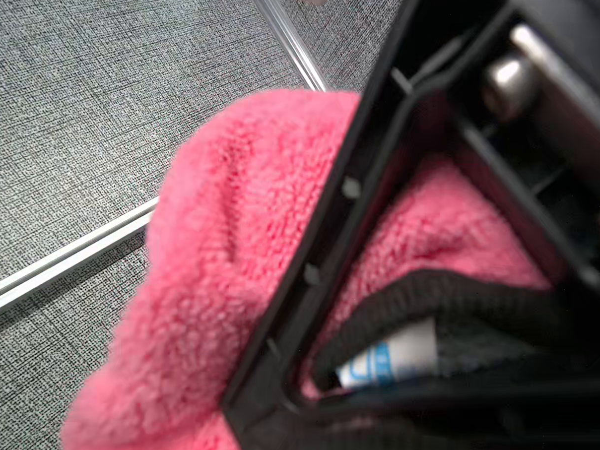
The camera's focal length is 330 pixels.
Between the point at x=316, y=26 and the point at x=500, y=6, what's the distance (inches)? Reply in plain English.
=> The distance of the point at x=316, y=26 from the point at x=500, y=6 is about 31.0 in.
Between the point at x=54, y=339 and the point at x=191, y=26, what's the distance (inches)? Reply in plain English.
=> The distance of the point at x=54, y=339 from the point at x=191, y=26 is about 23.2 in.
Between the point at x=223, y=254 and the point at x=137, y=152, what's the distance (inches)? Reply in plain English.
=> The distance of the point at x=223, y=254 from the point at x=137, y=152 is about 25.1 in.
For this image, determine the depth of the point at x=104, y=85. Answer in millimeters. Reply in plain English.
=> Seen from the camera, the point at x=104, y=85 lies at a depth of 642 mm.
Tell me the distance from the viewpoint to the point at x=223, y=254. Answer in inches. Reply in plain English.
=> The point at x=223, y=254 is at a depth of 2.9 in.
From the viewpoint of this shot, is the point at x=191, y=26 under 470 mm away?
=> no
